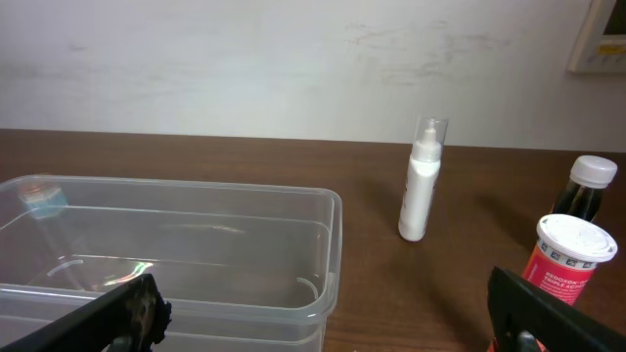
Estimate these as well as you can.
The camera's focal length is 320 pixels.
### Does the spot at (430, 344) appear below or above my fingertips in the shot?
below

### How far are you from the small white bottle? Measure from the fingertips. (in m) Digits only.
0.258

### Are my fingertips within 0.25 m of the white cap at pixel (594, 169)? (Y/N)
N

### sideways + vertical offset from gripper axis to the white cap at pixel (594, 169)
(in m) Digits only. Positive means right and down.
(0.256, 0.042)

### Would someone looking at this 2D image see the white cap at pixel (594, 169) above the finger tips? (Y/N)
Y

